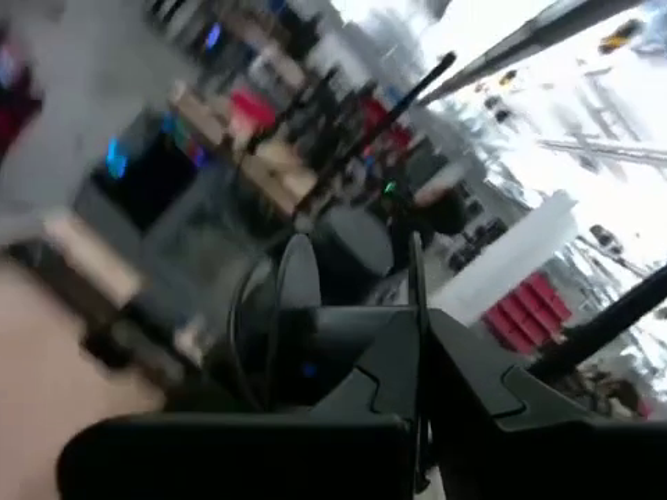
**Compute the depth of the point at (153, 132) in camera coordinates.
A: 4.5 ft B: 8.2 ft**
B

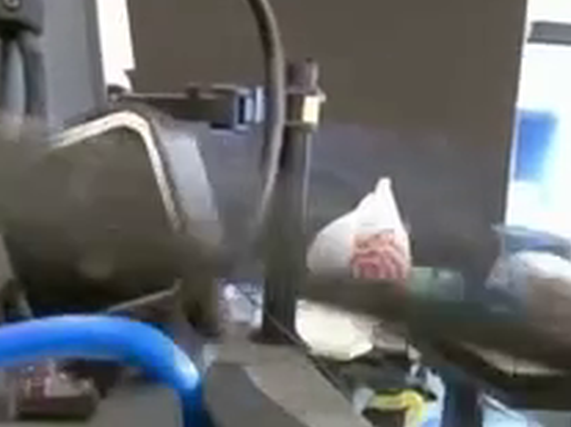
**Compute the depth of the point at (426, 86) in camera coordinates.
A: 11.2 ft B: 16.7 ft C: 7.5 ft**
A

